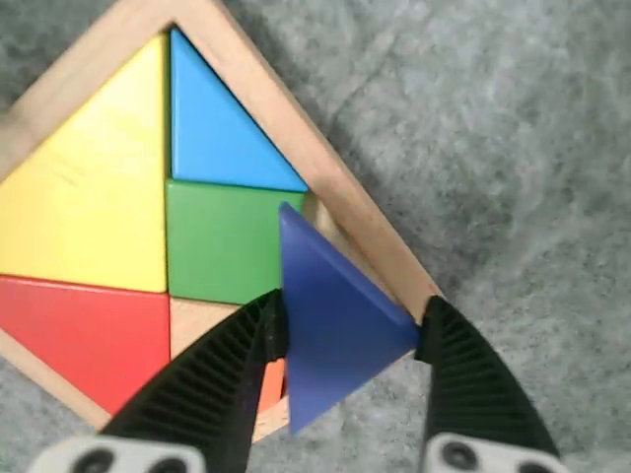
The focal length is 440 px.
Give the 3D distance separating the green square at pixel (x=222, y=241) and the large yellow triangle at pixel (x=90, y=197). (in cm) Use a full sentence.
The distance from the green square at pixel (x=222, y=241) to the large yellow triangle at pixel (x=90, y=197) is 3.6 centimetres.
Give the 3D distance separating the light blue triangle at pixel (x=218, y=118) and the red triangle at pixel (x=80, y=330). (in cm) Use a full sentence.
The distance from the light blue triangle at pixel (x=218, y=118) to the red triangle at pixel (x=80, y=330) is 7.9 centimetres.
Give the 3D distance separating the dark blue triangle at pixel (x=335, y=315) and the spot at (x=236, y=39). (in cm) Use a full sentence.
The distance from the dark blue triangle at pixel (x=335, y=315) to the spot at (x=236, y=39) is 7.3 centimetres.
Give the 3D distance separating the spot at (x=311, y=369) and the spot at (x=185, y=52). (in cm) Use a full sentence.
The distance from the spot at (x=311, y=369) to the spot at (x=185, y=52) is 8.9 centimetres.
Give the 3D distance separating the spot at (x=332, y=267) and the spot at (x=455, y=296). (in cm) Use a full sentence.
The distance from the spot at (x=332, y=267) to the spot at (x=455, y=296) is 5.1 centimetres.
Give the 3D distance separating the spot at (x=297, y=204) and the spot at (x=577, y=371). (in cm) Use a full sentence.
The distance from the spot at (x=297, y=204) to the spot at (x=577, y=371) is 11.5 centimetres.
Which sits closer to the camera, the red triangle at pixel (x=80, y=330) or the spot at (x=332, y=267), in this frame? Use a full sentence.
Comparing how far the red triangle at pixel (x=80, y=330) and the spot at (x=332, y=267) are from the camera, the nearer is the spot at (x=332, y=267).
